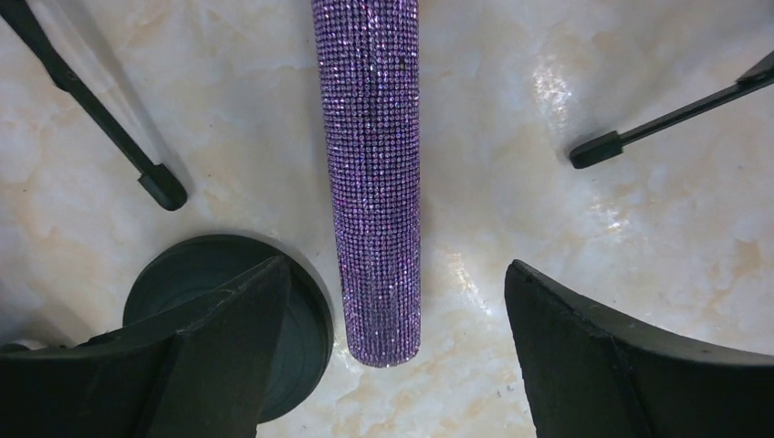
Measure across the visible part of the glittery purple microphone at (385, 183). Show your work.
Real size ~ 3.7 cm
Endpoints: (330, 184), (419, 183)
Apparent size = sqrt((419 - 330)**2 + (184 - 183)**2) = 89 px
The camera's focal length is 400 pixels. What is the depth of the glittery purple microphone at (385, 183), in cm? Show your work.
Distance = focal length * real size / apparent size = 400 * 3.7 / 89 = 16.6 cm
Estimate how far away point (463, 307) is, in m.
0.210
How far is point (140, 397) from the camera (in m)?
0.065
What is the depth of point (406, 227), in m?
0.166
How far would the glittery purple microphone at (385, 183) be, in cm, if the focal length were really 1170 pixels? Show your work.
Distance = focal length * real size / apparent size = 1170 * 3.7 / 89 = 48.6 cm
